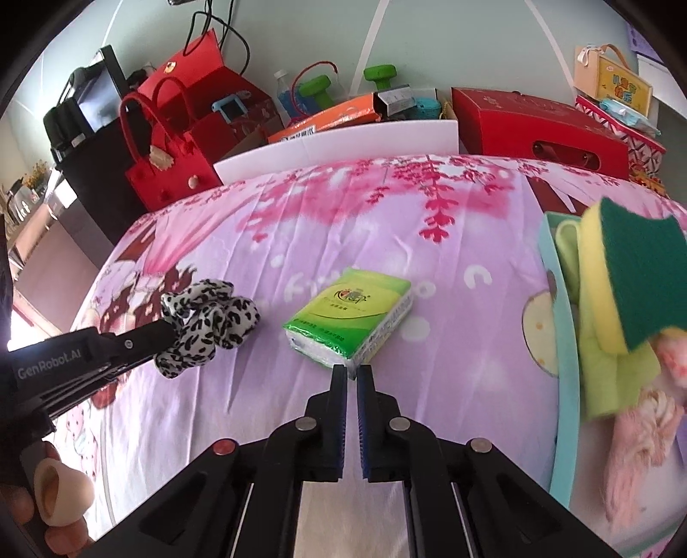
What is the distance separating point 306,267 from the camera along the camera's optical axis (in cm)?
21.2

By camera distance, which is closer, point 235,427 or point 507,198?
point 235,427

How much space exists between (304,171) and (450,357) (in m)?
0.311

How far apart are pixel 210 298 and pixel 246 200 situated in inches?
8.38

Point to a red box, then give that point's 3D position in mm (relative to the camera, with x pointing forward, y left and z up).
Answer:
[537, 124], at (261, -297, 280)

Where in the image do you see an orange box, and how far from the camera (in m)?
(331, 120), 0.334 m

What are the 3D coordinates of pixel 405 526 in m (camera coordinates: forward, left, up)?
(0.092, -0.028, -0.109)

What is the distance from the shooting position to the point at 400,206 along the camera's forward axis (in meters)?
0.233

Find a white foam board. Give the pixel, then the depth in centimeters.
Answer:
(339, 146), 33.3 centimeters

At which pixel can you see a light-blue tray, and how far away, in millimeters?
(563,365), 110 millimeters

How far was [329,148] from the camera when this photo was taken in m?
0.338

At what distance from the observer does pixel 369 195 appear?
10.02 inches

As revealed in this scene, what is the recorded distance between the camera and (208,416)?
15.0 centimetres

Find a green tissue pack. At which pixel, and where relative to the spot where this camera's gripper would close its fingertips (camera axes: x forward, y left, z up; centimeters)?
[350,315], offset (1.4, 0.0, 3.0)

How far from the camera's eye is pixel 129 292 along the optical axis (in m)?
0.268

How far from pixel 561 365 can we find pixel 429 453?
0.369 feet

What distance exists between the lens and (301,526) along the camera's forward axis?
101mm

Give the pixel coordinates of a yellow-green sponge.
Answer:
(623, 274)

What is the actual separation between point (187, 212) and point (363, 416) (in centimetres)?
42.9

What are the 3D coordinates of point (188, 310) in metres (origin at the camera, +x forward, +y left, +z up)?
(0.150, 0.104, -0.005)

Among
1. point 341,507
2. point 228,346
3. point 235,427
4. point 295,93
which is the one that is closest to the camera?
point 341,507

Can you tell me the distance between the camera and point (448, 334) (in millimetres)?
150
